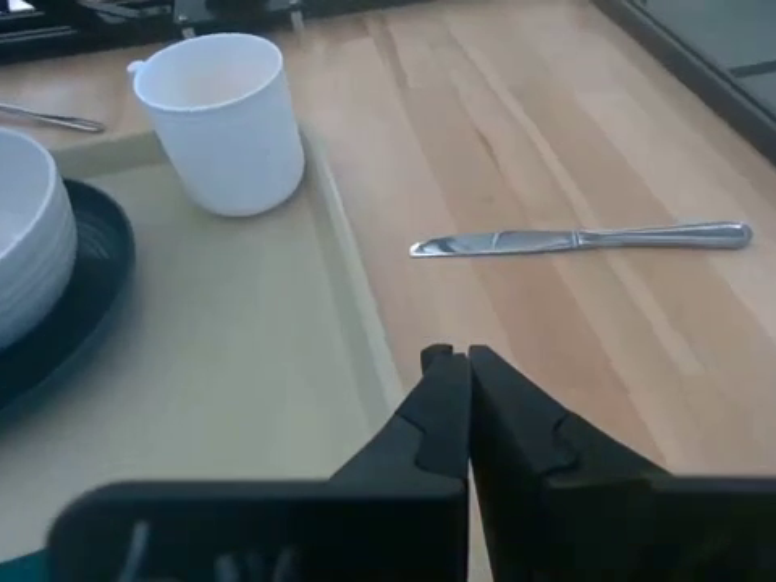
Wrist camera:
I want to touch the cup at column 210, row 83. How should I move, in my own frame? Give it in m. A rough figure will do.
=> 0.14 m left, 0.06 m up and 0.27 m forward
How far forward is the handle at column 705, row 235, measured from the fingertips along where the gripper points? Give it in m. A rough figure will do.
=> ~0.23 m
How far to the left or right of where the gripper is pointing is the handle at column 705, row 235? Give it in m. A rough figure will do.
=> 0.18 m right
